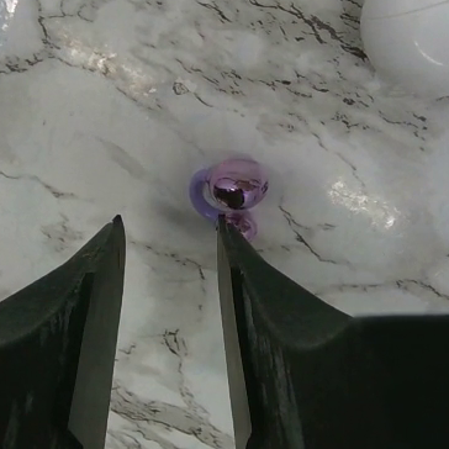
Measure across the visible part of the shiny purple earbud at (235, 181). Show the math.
Real size: about 2.3 cm
Edge pixels: (216, 221), (247, 159)
Size in the image = sqrt((247 - 216)^2 + (221 - 159)^2) = 69 px
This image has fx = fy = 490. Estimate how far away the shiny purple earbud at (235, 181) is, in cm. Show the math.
Distance = focal length * real size / size in the image = 490 * 2.3 / 69 = 16.3 cm
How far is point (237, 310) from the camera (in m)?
0.09
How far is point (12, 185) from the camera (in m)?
0.18
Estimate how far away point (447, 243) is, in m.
0.16
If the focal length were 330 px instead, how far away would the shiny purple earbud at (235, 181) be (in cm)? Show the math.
Distance = focal length * real size / size in the image = 330 * 2.3 / 69 = 11.0 cm
